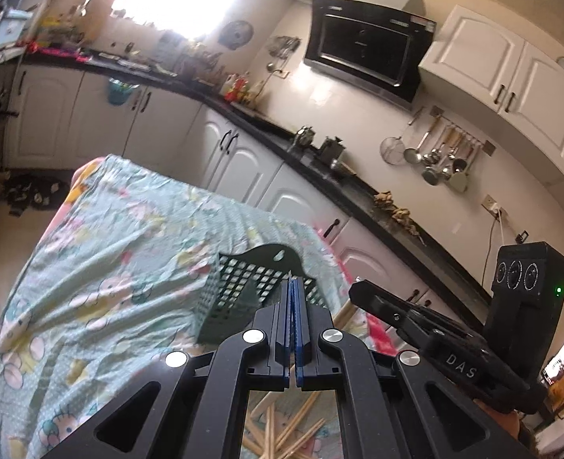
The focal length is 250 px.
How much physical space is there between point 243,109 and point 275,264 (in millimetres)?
1215

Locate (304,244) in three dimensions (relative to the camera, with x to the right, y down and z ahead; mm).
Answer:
(71, 48, 764)

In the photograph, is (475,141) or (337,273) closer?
(337,273)

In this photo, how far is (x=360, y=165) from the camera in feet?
4.57

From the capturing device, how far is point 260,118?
1.24 metres

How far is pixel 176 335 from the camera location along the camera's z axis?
30.6 cm

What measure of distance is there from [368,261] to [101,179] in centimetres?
86.9

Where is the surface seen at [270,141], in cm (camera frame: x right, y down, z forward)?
(-5.2, -39.6, 106.1)

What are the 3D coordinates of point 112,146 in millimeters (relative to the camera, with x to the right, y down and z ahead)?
(-1028, -498, 1163)

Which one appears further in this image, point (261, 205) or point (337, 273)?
point (261, 205)

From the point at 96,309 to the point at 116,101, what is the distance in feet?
4.05

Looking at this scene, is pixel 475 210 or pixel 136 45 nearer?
pixel 475 210

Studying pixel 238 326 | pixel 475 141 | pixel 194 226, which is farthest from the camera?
pixel 475 141

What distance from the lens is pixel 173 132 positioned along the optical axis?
141.1 centimetres

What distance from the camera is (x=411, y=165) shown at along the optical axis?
121.3cm

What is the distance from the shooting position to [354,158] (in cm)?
141.3

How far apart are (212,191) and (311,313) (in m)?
1.36

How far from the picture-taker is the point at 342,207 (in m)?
0.89

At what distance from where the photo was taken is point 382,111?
50.64 inches

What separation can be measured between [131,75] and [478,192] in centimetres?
197.9

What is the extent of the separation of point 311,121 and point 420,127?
0.73 metres

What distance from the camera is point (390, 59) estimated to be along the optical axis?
1047mm

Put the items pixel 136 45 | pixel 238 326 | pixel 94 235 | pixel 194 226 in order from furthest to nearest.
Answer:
pixel 136 45
pixel 194 226
pixel 94 235
pixel 238 326
